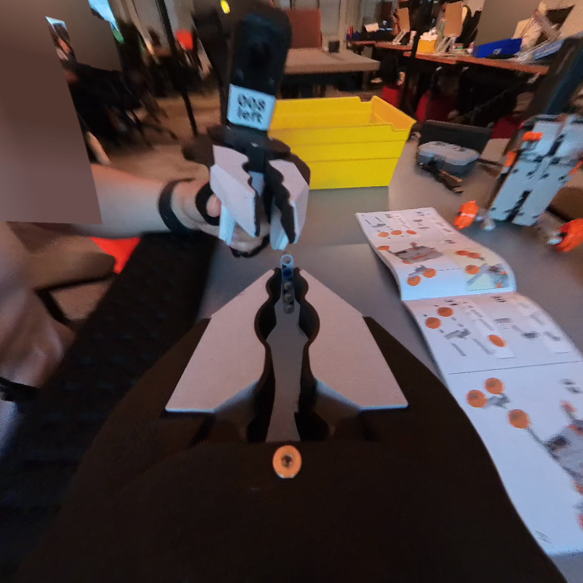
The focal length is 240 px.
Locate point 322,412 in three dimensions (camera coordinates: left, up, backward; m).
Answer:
(-0.009, -0.036, -0.073)

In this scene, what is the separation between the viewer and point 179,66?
6.726 feet

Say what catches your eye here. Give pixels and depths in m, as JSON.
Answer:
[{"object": "grey block", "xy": [448, 156], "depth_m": 0.457}, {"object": "yellow bin", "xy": [340, 142], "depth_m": 0.381}]

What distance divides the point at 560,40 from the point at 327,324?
2668 mm

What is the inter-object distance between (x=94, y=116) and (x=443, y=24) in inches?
154.00

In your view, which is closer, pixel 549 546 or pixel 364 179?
pixel 549 546

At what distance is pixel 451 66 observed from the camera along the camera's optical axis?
93.06 inches

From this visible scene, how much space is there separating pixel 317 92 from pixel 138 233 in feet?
8.79

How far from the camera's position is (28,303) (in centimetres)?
24.2

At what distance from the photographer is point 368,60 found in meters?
1.31

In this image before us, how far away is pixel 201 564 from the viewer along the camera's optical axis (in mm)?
38

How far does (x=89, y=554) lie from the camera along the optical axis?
0.129 feet

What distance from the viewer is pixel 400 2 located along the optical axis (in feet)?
10.50

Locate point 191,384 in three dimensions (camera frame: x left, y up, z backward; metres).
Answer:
(0.029, -0.027, -0.070)

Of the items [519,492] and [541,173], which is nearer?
[519,492]

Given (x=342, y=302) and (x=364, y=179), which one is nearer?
(x=342, y=302)

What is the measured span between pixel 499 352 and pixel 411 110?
14.042 feet

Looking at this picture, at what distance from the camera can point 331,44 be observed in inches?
70.40
